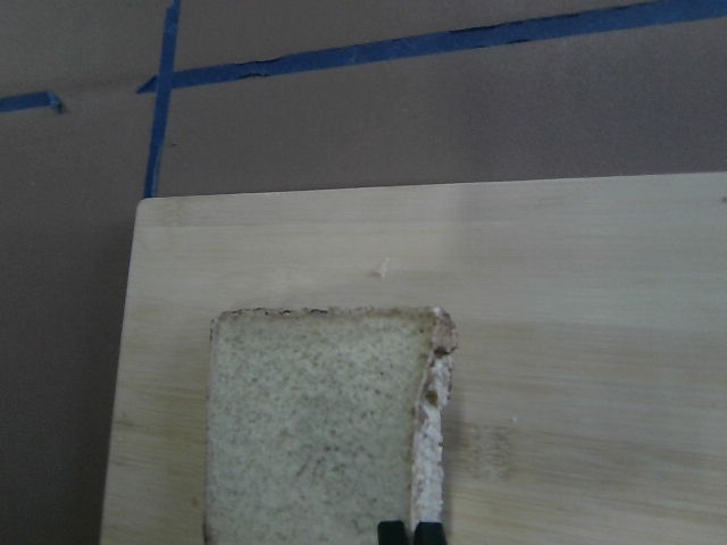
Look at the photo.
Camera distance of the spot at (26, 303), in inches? 11
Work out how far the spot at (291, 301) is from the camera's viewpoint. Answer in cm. 21
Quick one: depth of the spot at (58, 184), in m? 0.29
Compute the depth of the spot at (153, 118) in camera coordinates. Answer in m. 0.28
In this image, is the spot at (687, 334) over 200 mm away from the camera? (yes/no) no
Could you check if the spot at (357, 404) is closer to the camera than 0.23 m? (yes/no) yes
